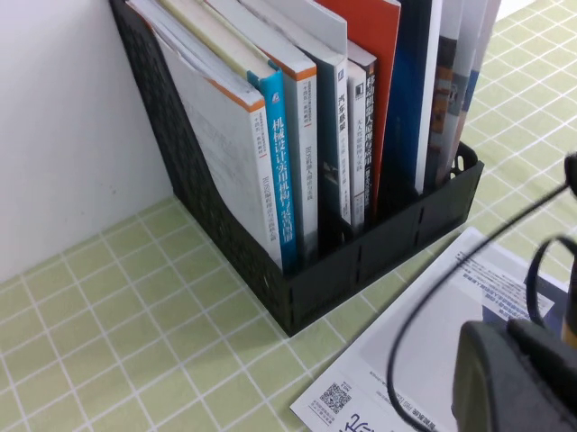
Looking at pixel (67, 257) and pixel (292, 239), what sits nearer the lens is pixel (292, 239).
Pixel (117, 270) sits 61.0 centimetres from the camera.
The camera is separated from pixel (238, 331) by 55.0 centimetres.
